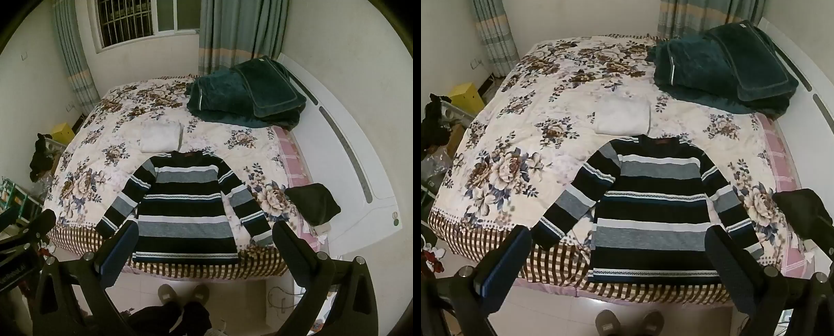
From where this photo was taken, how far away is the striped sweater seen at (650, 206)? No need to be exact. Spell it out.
seventy-three centimetres
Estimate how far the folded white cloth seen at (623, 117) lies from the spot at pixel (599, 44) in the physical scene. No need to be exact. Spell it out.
eighty centimetres
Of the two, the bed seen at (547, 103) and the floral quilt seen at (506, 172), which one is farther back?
the bed
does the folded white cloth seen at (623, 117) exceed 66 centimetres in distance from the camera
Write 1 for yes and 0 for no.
1
